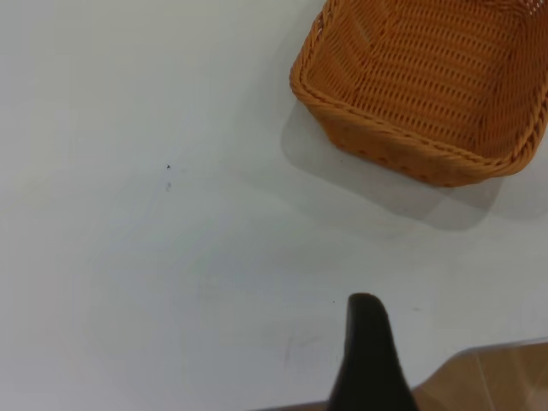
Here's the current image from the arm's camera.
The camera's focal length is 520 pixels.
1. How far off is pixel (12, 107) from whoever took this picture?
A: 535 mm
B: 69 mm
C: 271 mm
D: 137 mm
A
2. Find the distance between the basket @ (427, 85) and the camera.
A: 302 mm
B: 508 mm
B
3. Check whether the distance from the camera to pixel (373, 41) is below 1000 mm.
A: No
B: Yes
B
